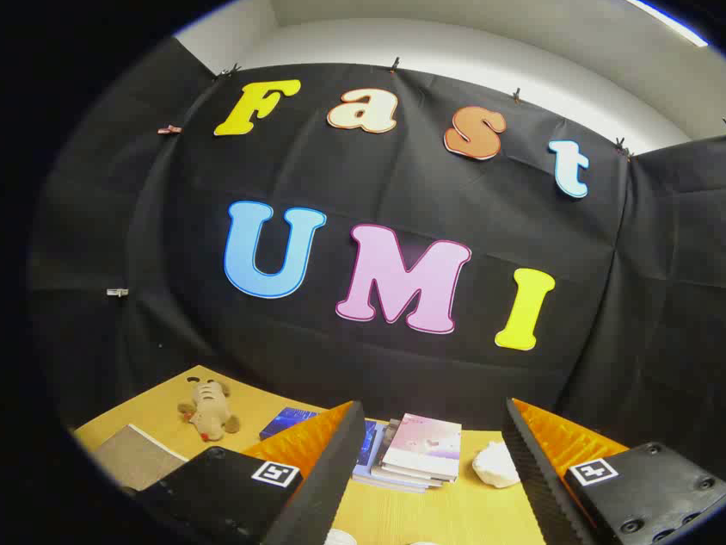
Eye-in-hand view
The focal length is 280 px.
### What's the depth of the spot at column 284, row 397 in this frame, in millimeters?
873 millimetres

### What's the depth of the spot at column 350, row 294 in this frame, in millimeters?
852 millimetres

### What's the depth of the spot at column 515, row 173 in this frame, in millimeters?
841 millimetres

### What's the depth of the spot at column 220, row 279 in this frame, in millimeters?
914 millimetres

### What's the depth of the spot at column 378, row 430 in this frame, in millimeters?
606 millimetres

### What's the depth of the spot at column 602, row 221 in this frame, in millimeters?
803 millimetres

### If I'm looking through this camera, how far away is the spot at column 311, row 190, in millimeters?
889 millimetres

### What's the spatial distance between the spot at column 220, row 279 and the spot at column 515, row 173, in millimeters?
1118 millimetres

